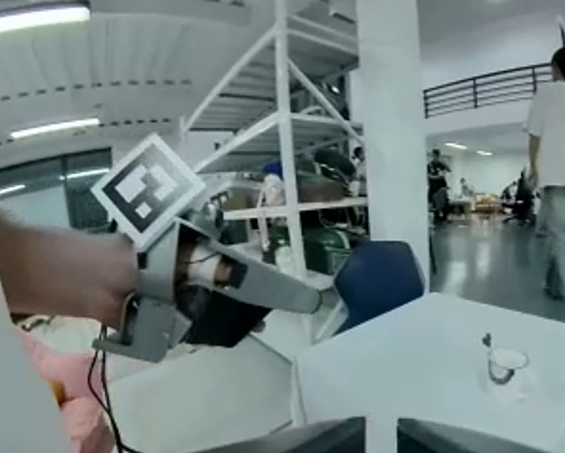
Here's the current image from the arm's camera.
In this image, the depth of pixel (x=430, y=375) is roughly 536 millimeters.
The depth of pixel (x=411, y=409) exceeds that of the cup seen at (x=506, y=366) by 95 millimeters.
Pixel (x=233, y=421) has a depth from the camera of 1456 millimeters.
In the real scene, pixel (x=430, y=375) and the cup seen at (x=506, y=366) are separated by 213 millimeters, point to point.
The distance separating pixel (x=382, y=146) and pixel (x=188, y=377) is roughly 2052 millimeters.
